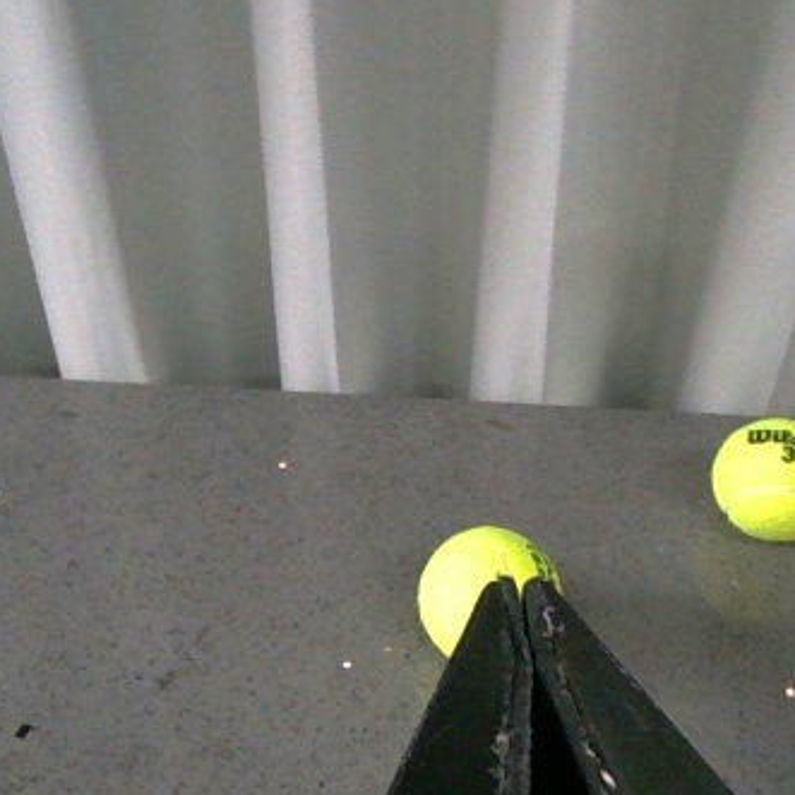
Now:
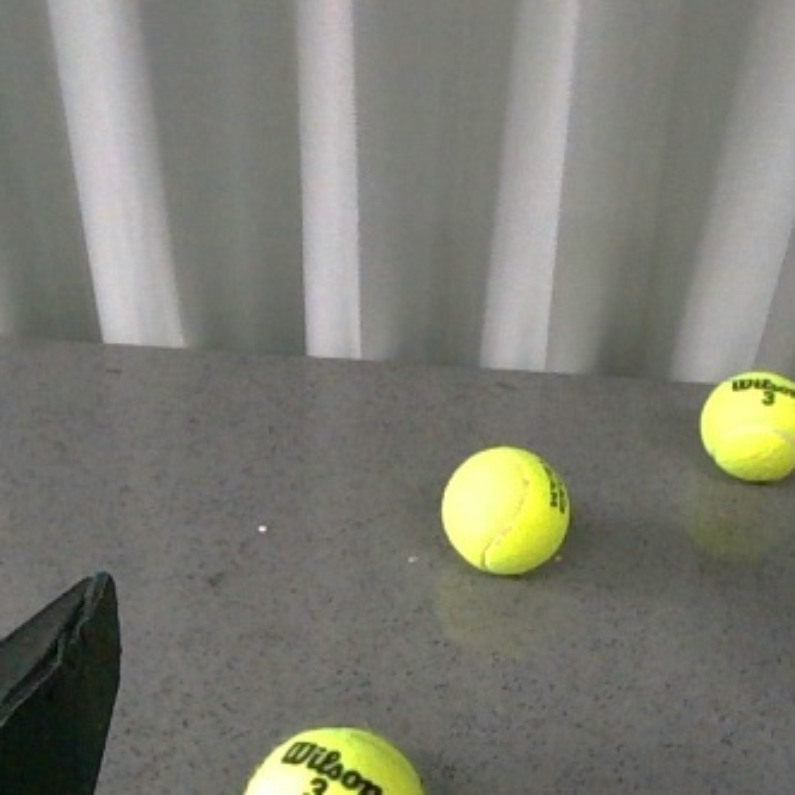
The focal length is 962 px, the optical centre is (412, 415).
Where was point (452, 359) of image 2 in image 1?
[441, 389]
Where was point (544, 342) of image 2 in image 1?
[540, 371]
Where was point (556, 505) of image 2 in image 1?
hidden
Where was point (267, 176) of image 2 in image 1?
[229, 197]
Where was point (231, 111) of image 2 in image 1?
[186, 127]
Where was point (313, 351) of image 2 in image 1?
[287, 385]
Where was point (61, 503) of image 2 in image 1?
[0, 583]
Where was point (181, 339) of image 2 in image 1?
[143, 374]
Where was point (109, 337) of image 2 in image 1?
[66, 372]
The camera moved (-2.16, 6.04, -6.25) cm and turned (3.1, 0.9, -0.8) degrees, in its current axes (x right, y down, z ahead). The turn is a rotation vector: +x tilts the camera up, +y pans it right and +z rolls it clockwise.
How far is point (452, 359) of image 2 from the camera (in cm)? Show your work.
Match in image 1: (441, 389)
Lens distortion: small
With the camera's turn undone = (441, 389) rotated by (-3.1, -0.9, 0.8) degrees = (426, 441)
Disparity in y = 441 - 359 = 82 px
Pixels from centre = 441 - 415 = 26 px
Depth = (focal length · move down - pixels from centre · move ahead) / disparity = (962 · 6.04 - 26 · (-6.25)) / 82 = (5810.48 - (-162.5)) / 82 = 5972.98 / 82 = 72.8 cm
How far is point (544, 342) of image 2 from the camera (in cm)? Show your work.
Match in image 1: (540, 371)
Lens distortion: small
With the camera's turn undone = (540, 371) rotated by (-3.1, -0.9, 0.8) degrees = (525, 425)
Disparity in y = 425 - 342 = 83 px
Pixels from centre = 425 - 415 = 10 px
Depth = (focal length · move down - pixels from centre · move ahead) / disparity = (962 · 6.04 - 10 · (-6.25)) / 83 = (5810.48 - (-62.5)) / 83 = 5872.98 / 83 = 70.8 cm
